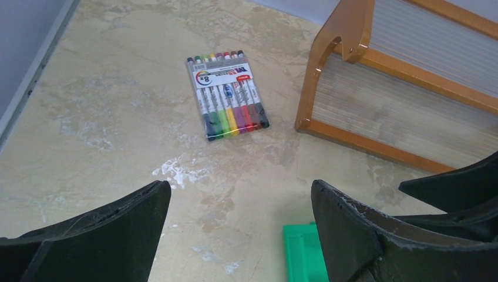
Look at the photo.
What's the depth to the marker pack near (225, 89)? 39.7 cm
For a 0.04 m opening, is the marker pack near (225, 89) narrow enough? nope
